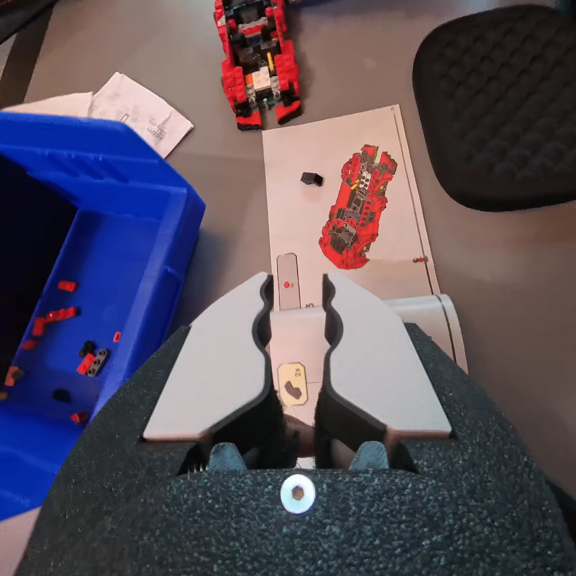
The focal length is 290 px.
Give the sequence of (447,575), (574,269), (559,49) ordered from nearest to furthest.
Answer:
1. (447,575)
2. (574,269)
3. (559,49)

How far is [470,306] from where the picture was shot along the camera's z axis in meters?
0.202

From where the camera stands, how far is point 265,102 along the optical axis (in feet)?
0.919

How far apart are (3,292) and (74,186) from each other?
0.104m

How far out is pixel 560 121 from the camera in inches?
8.13

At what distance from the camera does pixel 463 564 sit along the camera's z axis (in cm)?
4.0

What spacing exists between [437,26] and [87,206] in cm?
37.5

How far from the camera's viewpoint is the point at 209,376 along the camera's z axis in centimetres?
7.7

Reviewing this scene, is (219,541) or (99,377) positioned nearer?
(219,541)

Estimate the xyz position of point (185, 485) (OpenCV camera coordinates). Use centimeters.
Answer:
(-1.8, 3.5, 5.1)

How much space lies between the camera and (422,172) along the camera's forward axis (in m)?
0.238

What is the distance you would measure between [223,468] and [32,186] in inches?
11.97

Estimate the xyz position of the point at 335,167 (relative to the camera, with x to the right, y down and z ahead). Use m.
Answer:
(0.042, -0.106, 0.254)

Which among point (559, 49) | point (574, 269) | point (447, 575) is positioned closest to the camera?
point (447, 575)

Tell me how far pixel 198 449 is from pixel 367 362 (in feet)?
0.154

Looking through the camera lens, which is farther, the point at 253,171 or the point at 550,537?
the point at 253,171

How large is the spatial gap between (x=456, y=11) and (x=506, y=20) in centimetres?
5.9

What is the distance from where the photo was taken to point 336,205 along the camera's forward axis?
0.244 metres

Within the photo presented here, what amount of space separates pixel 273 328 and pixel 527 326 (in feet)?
0.584

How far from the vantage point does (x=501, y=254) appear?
0.207 m

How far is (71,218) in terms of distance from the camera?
0.941 feet

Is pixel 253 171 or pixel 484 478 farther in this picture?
pixel 253 171

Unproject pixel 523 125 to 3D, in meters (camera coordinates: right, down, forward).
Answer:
(0.177, -0.122, 0.211)
